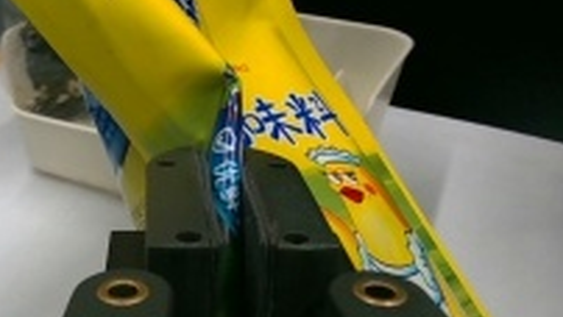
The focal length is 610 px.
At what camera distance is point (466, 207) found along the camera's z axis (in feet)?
1.388

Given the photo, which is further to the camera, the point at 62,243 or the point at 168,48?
the point at 62,243

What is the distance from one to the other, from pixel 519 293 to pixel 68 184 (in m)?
0.281

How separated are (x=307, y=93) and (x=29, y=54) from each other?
25.8 cm

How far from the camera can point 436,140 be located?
503mm

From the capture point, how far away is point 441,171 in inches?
18.16

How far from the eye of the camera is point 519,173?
47.0cm

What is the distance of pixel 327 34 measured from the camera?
0.432 meters

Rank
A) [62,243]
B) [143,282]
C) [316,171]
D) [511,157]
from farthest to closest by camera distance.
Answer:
1. [511,157]
2. [62,243]
3. [316,171]
4. [143,282]

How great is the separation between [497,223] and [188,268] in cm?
36.4

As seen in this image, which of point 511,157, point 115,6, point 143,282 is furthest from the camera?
point 511,157

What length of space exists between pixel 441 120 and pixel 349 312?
18.99 inches

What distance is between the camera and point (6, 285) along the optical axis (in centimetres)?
30.4

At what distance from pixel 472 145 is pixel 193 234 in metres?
0.448

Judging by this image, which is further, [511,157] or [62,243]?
[511,157]

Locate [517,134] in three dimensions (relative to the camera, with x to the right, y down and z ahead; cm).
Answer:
(18.4, -1.7, 52.5)

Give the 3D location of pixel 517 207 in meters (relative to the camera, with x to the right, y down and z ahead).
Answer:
(0.153, 0.034, 0.430)

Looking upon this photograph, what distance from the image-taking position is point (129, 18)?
4.10 inches

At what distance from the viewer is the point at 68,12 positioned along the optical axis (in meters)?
0.103

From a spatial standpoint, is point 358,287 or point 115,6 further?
point 115,6

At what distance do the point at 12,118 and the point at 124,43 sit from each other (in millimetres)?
407

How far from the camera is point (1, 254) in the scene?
32.6 centimetres

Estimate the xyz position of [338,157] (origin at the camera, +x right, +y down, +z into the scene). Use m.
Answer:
(0.014, 0.000, 0.164)
